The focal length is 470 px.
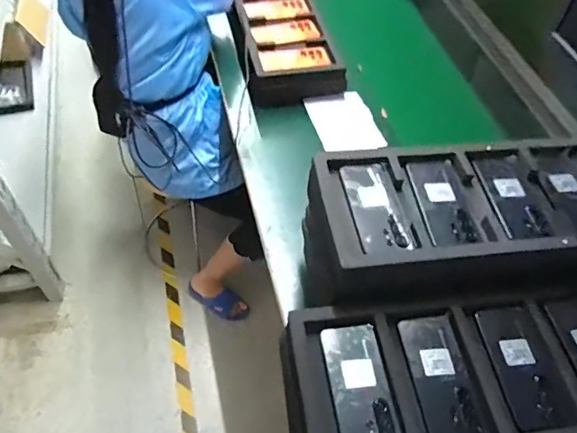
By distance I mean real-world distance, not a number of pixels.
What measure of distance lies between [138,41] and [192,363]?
3.193 feet

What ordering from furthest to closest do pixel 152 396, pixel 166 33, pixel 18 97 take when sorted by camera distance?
pixel 18 97, pixel 152 396, pixel 166 33

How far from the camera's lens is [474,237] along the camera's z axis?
0.700 metres

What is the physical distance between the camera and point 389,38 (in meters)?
1.828

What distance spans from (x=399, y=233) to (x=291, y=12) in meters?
0.862

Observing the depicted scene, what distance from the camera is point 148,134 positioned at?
1193 millimetres

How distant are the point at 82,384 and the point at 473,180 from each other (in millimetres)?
1325

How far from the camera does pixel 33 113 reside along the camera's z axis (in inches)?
79.82

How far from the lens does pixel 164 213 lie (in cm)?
189.2

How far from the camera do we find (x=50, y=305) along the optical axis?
5.381 feet

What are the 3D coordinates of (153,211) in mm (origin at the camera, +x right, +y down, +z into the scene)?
(-543, -19, 1900)

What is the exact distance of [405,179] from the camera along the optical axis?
751 millimetres

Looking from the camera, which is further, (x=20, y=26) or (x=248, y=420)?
(x=20, y=26)

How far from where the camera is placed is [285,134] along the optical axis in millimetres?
1194

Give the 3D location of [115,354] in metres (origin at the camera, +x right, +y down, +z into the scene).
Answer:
(-0.577, 0.460, 1.545)

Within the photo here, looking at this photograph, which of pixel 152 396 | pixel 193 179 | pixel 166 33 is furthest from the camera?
pixel 152 396

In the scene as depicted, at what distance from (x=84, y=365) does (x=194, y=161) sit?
80.1 centimetres

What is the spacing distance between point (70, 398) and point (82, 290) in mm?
421

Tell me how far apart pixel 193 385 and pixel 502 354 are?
107.7 centimetres

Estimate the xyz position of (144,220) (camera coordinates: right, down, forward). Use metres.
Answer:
(-0.577, 0.018, 1.886)

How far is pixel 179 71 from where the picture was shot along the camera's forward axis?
1.164 metres

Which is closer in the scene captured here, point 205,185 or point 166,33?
point 166,33

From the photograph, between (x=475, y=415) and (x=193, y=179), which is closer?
(x=475, y=415)
